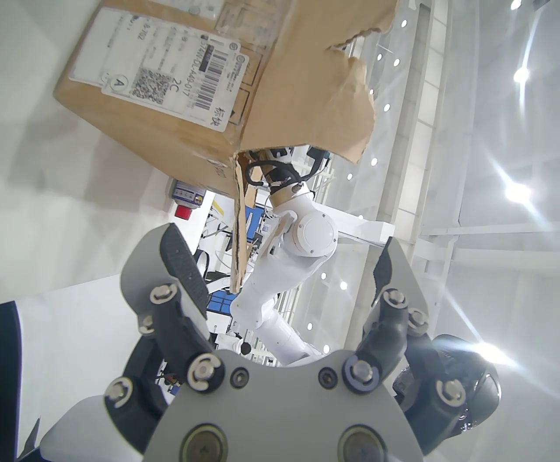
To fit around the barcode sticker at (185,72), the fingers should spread 11 cm.
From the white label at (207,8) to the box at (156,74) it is 8 cm.
